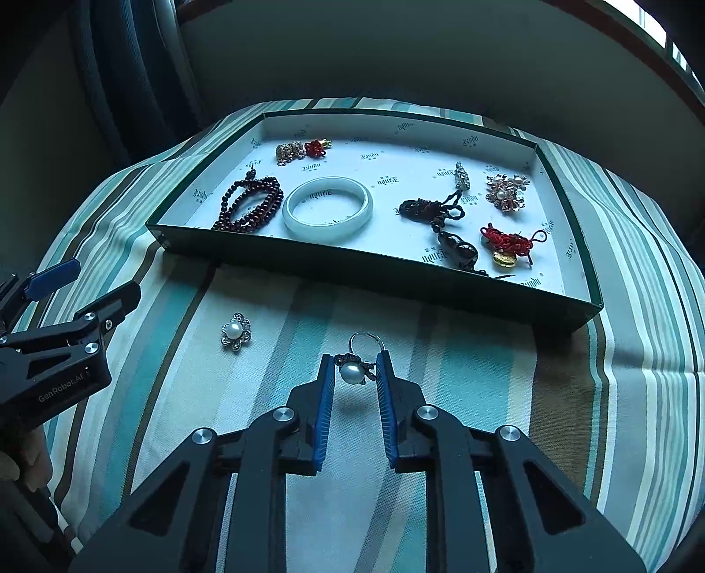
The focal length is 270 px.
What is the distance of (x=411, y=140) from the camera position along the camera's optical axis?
259mm

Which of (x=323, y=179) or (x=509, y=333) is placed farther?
(x=323, y=179)

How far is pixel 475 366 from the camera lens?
5.28 inches

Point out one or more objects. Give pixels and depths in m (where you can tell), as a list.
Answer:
- dark green box (374,269): 0.140 m
- white bangle (328,209)
- pearl ring (352,372)
- pearl flower brooch (236,331): 0.145 m

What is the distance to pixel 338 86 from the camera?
56.8cm

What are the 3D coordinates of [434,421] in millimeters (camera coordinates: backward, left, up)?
(-70, -23, -36)

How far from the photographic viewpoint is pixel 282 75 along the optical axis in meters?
0.553

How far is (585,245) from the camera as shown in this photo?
0.134 metres

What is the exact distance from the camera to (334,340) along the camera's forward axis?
0.485 feet

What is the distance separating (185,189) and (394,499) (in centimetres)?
28.1

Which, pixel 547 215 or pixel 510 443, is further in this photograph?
pixel 547 215

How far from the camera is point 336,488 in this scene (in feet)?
0.347

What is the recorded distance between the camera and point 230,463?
58mm

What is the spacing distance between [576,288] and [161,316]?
0.296 metres

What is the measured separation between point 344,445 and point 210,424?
0.076 meters

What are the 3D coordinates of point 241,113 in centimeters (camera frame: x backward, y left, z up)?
(-42.7, 23.5, 37.4)

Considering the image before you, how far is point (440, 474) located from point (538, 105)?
0.747 metres

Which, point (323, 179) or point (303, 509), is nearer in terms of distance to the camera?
point (303, 509)
